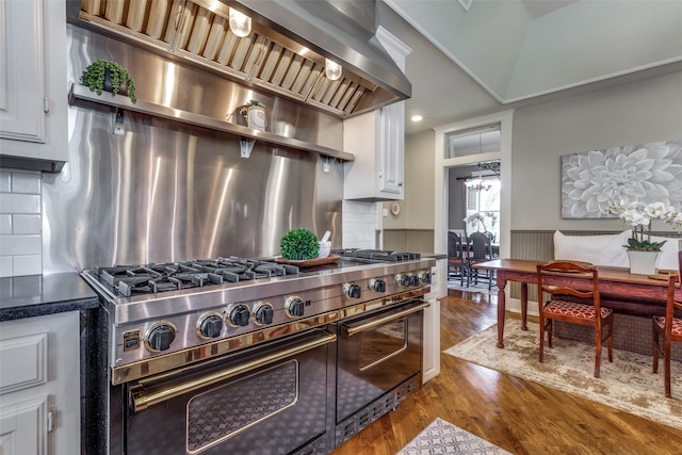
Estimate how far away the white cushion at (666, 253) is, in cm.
299.0
